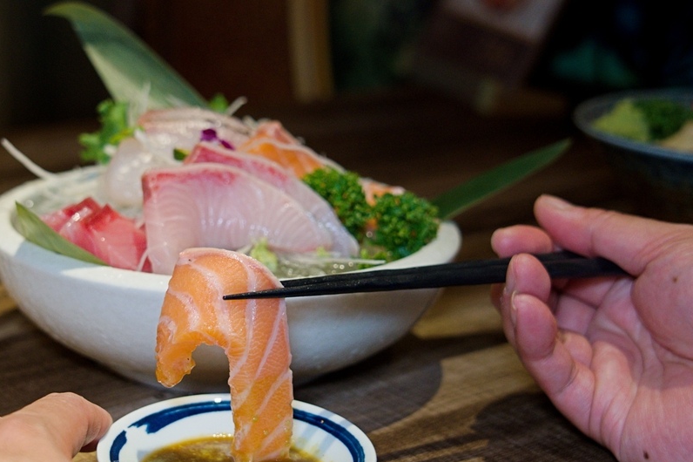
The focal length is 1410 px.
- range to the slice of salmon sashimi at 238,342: 47 centimeters
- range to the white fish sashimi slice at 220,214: 56 centimeters
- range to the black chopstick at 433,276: 51 centimeters
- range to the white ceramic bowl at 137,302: 51 centimeters
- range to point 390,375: 59 centimeters
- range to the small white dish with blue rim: 51 centimeters
